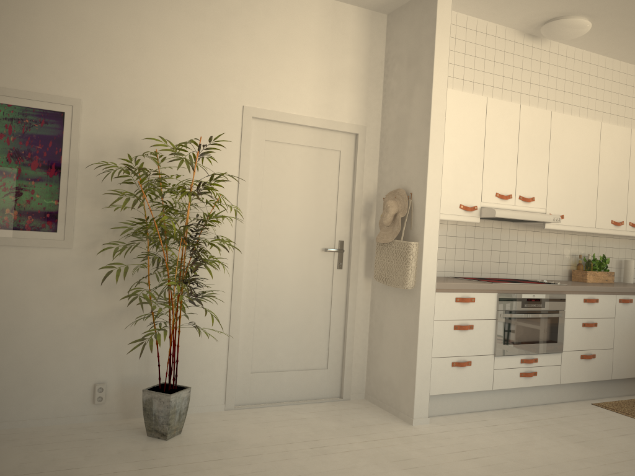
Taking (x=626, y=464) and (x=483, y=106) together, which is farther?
(x=483, y=106)

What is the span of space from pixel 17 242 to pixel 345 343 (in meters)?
2.25

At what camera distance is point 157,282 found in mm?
3449

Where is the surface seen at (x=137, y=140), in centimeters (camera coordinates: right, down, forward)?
(-111, -58, 338)

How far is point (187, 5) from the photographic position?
350 cm

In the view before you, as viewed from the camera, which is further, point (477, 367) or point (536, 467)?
point (477, 367)

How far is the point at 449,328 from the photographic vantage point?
3758 mm

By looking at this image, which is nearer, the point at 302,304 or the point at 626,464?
the point at 626,464

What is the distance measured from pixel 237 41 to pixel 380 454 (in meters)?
2.72

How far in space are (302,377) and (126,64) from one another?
2.39 metres

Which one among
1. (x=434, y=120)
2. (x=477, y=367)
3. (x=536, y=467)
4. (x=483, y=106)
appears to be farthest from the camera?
(x=483, y=106)

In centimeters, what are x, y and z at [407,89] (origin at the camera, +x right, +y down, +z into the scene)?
(63, -101, 385)

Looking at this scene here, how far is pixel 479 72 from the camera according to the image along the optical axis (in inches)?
163

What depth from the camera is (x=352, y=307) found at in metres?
4.05

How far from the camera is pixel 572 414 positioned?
13.3 ft

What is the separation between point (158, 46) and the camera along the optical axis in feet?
11.2

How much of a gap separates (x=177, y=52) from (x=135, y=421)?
2.30 m

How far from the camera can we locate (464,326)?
3790 millimetres

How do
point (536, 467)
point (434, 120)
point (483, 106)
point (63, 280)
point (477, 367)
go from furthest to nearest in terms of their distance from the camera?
point (483, 106)
point (477, 367)
point (434, 120)
point (63, 280)
point (536, 467)

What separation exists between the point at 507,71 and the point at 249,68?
6.62 ft

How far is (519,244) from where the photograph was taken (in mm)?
4785

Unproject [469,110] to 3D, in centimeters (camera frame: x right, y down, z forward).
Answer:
(113, -92, 409)

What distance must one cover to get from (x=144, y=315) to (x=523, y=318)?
8.72 ft
